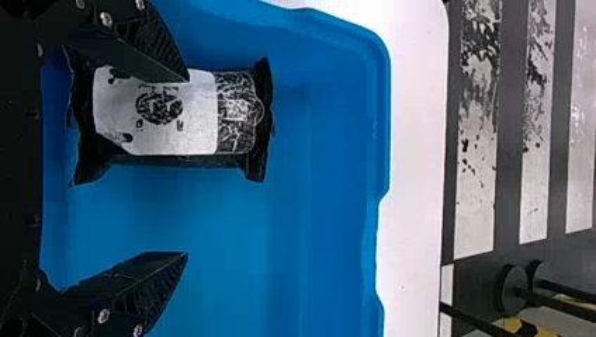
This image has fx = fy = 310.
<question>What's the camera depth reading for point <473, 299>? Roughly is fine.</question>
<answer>1.77 meters</answer>
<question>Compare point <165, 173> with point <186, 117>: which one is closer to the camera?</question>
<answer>point <186, 117></answer>
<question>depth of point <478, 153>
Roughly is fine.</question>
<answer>1.75 meters</answer>
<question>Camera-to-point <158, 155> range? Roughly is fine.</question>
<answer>0.17 meters</answer>
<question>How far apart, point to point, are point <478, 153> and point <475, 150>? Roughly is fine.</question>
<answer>0.04 meters</answer>
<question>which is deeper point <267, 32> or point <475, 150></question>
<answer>point <475, 150></answer>
